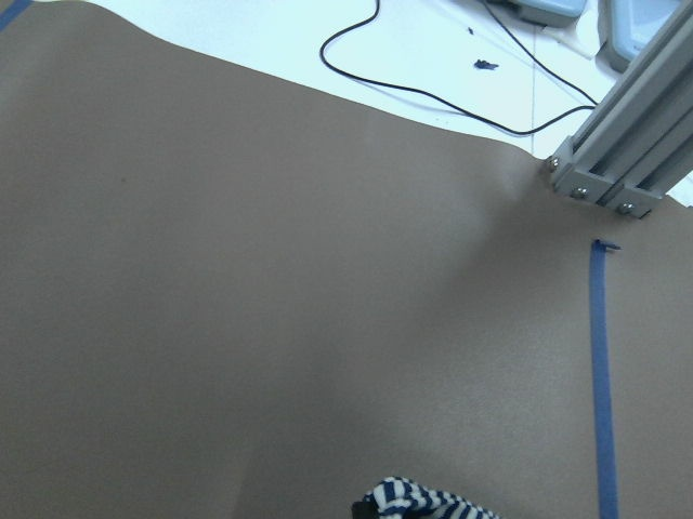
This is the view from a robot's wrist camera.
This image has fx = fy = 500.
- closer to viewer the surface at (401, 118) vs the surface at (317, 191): surface at (317, 191)
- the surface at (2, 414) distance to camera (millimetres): 202
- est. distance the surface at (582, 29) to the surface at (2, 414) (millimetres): 737
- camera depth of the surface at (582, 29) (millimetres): 659
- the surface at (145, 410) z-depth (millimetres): 214
